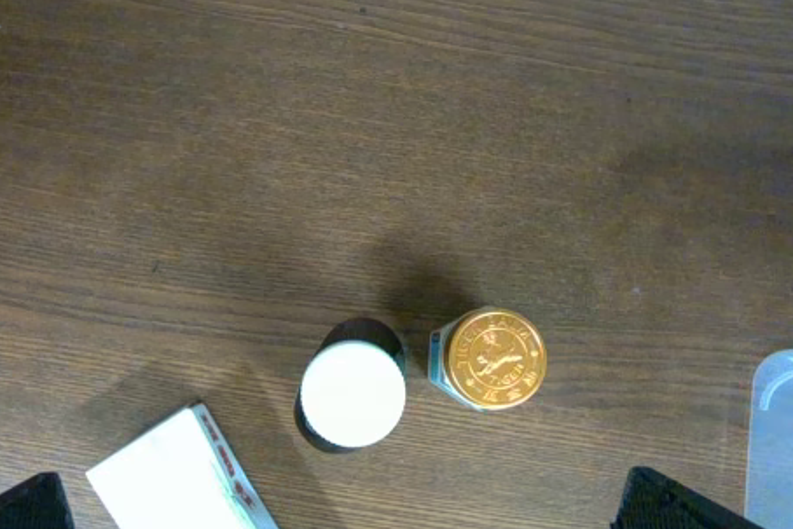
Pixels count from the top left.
1. How far does the TCP still need to travel forward to reach the level of the small gold-lidded jar? Use centimeters.
11.7 centimeters forward.
2. How far must I push the gripper forward so the fingertips line up with the white-capped dark bottle? Use centimeters.
I'd say 6.3 centimeters.
3. distance left right from fingers to the small gold-lidded jar? Use centimeters.
Just about 5.4 centimeters to the right.
